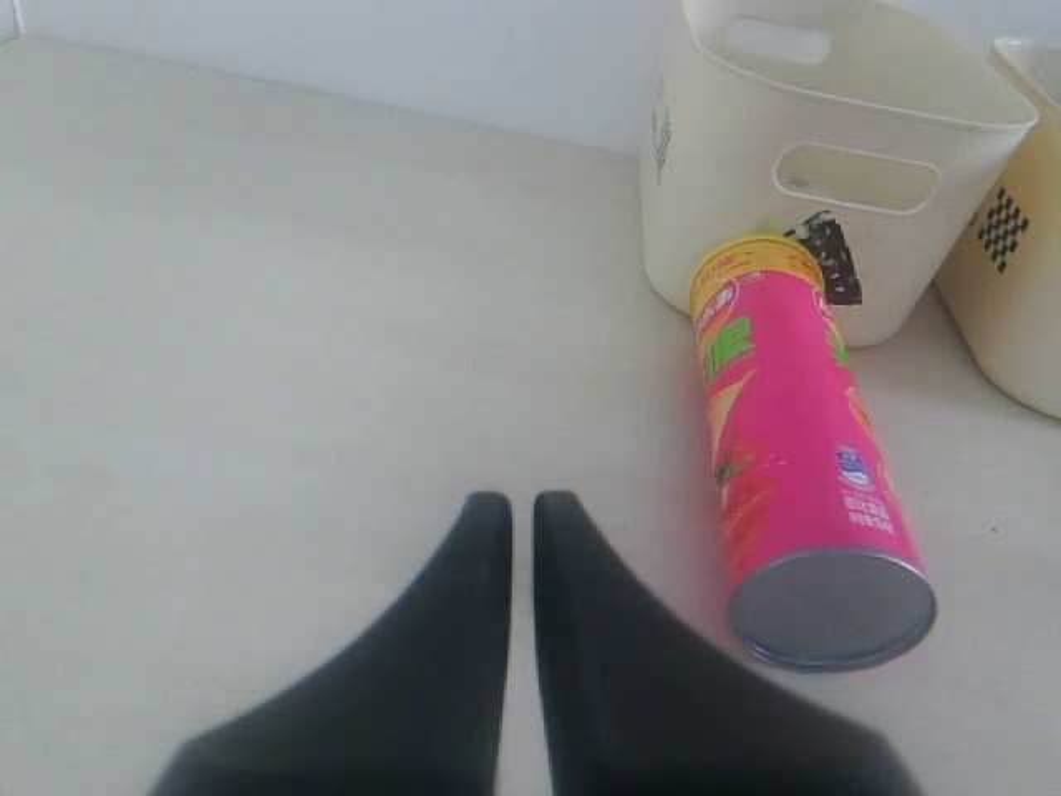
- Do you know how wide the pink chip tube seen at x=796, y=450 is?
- Around 6 centimetres across.
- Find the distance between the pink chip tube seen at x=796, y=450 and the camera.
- Roughly 30 centimetres from the viewpoint.
